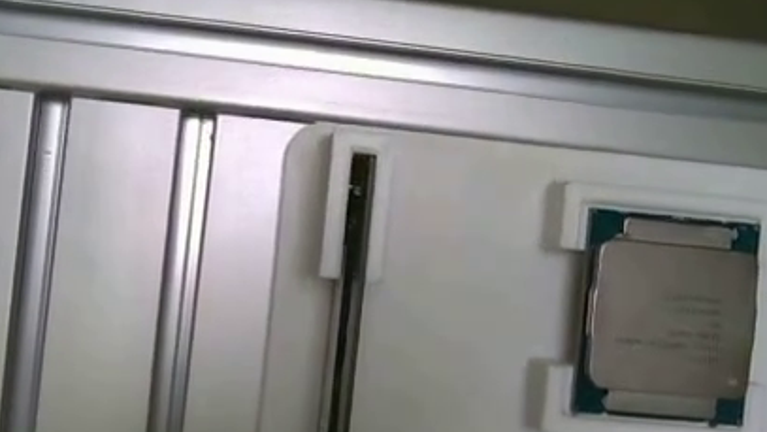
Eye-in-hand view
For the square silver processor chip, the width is 4 cm.
